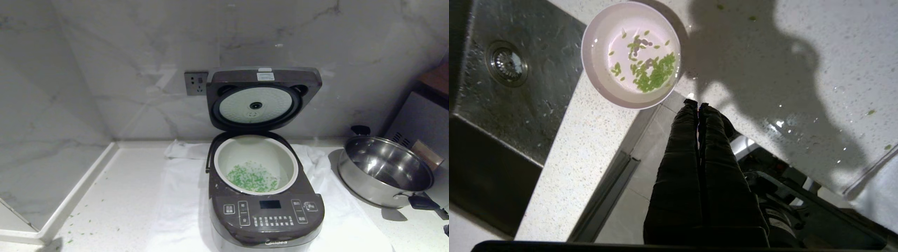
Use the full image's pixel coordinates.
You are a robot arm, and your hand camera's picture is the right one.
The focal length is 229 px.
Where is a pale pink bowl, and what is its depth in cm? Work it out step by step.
Location: (597, 74)
Endpoints: (581, 51), (680, 59)
Span in pixels = sqrt((680 - 581)^2 + (59 - 51)^2) = 99 px
Real span ≈ 12.3 cm
Depth = focal length * real span / span in pixels = 229 * 12.3 / 99 = 28.5 cm
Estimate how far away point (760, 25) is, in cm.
26.3
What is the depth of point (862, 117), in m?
0.27
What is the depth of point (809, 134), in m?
0.29
